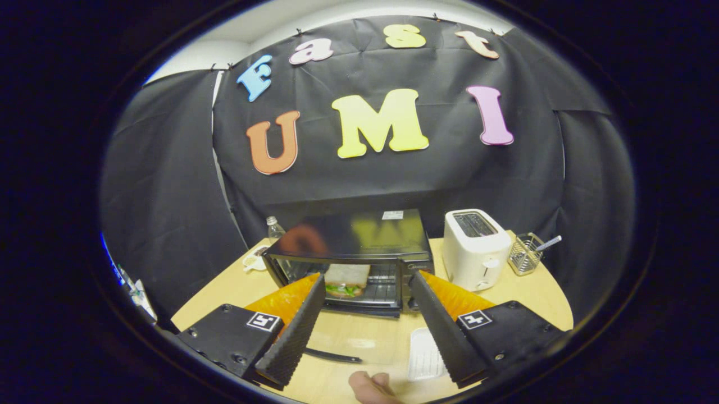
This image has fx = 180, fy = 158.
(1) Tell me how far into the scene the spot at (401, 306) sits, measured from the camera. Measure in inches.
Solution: Roughly 12.6 in from the viewpoint.
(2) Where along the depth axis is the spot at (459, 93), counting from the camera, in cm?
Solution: Depth: 52.1 cm.
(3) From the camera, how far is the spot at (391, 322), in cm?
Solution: Estimated at 30.9 cm.
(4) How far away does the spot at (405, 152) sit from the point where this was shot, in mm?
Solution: I'd say 656 mm.
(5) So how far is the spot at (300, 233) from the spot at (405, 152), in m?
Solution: ~0.504 m
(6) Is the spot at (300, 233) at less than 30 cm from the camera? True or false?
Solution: false
